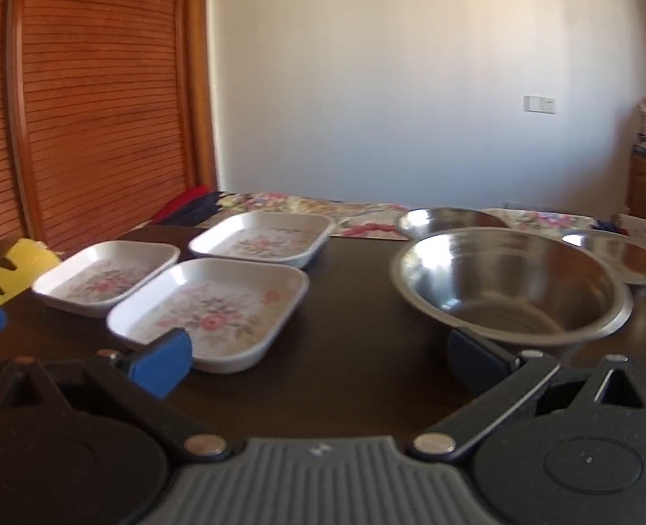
depth to the large bowl seen at (512, 286):
31 centimeters
camera depth of the surface at (264, 107):
217 centimeters
d(the large bowl seen at (512, 286), the surface at (431, 164)):
186 centimeters
the surface at (543, 129) or the surface at (134, 232) farther away:
the surface at (543, 129)
